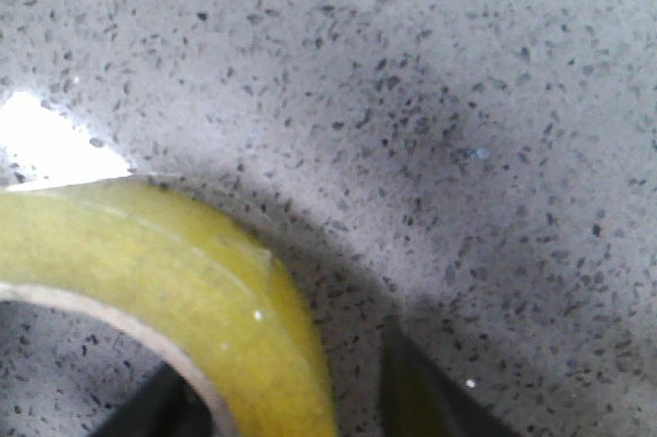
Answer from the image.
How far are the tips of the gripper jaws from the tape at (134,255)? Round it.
approx. 5 cm
